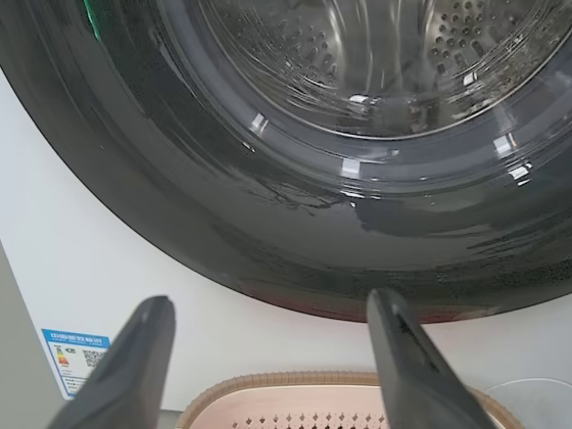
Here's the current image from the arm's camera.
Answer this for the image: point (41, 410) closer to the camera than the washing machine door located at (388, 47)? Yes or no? No.
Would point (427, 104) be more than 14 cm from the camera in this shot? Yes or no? Yes.
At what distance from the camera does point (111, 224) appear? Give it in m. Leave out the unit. 0.368
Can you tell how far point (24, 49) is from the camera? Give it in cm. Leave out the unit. 27.1
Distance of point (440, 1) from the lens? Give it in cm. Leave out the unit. 28.3
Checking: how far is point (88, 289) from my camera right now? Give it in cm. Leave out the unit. 41.0
